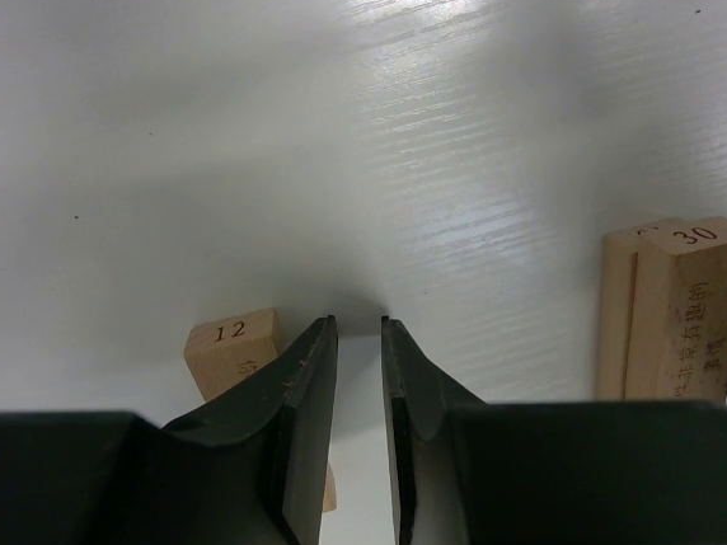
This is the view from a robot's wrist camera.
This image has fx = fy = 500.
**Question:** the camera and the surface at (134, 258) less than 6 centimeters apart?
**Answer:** No

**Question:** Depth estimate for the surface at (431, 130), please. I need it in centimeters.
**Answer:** 12.7 centimeters

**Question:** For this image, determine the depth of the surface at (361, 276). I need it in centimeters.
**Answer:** 14.3 centimeters

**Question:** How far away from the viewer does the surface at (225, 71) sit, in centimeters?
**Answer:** 11.5 centimeters

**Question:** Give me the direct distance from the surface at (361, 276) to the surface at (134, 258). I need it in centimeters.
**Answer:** 6.1 centimeters

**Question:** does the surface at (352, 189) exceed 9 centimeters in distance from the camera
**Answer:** Yes

